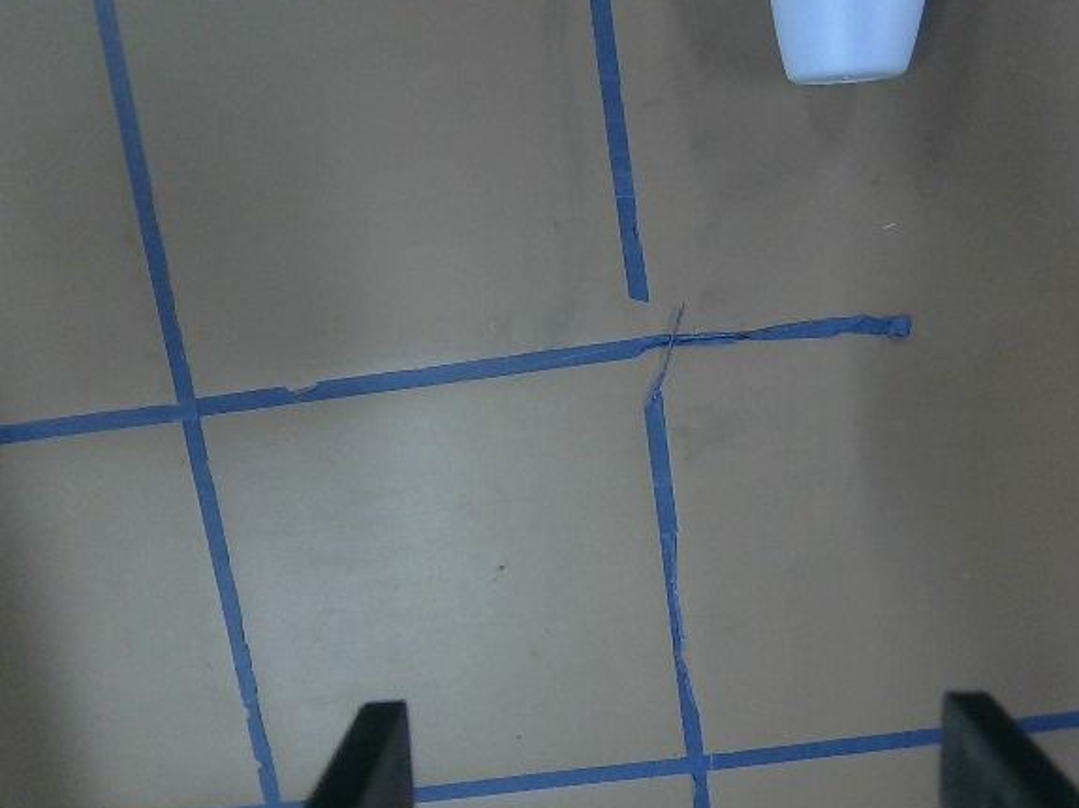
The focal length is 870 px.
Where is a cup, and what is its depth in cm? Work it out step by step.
Pixel: (850, 8)
Edge pixels: (773, 16), (922, 16)
Span in pixels = 922 − 773 = 149 px
Actual span ≈ 6.2 cm
Distance = focal length × actual span ÷ span in pixels = 870 × 6.2 ÷ 149 = 36.2 cm
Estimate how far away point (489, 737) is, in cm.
48.9
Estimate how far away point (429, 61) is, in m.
0.426
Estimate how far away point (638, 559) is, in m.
0.469
